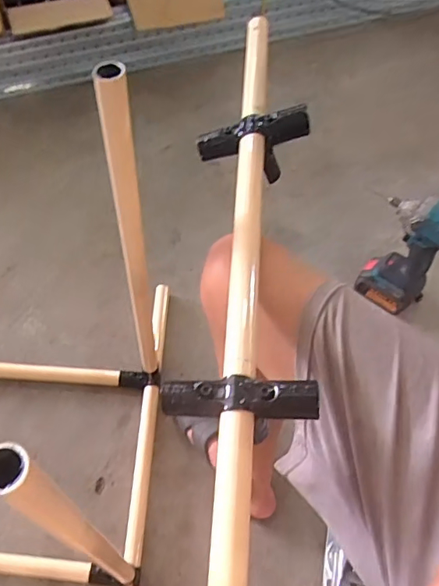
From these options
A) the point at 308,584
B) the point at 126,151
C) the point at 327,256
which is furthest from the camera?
the point at 327,256

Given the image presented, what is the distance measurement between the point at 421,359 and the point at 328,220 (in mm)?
829

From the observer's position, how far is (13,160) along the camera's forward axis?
1259 millimetres

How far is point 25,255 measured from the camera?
116.5 centimetres

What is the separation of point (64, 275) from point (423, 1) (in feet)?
4.554

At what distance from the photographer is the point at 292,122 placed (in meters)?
0.615

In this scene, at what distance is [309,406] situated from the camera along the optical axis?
414mm

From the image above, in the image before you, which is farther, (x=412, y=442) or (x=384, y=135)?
(x=384, y=135)

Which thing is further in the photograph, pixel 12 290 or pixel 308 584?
pixel 12 290

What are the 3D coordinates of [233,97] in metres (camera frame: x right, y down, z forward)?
(0.027, -0.496, 1.373)

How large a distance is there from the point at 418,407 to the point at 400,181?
3.236 ft

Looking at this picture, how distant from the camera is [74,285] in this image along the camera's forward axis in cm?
109.3

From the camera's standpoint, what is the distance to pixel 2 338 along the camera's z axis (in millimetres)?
1008

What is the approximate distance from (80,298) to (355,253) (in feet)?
2.072

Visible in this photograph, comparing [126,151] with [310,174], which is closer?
[126,151]

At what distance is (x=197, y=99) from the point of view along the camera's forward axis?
4.434 ft

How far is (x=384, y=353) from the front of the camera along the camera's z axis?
18.25 inches

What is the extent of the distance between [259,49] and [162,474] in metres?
0.695

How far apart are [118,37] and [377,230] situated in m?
0.841

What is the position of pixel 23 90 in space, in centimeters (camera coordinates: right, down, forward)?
(-55.3, -56.0, 140.5)

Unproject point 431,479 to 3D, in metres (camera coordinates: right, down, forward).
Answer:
(0.167, 0.151, 0.420)

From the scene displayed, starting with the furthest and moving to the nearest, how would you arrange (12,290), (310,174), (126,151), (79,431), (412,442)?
1. (310,174)
2. (12,290)
3. (79,431)
4. (126,151)
5. (412,442)

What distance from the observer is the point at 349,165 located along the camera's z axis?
4.559 ft
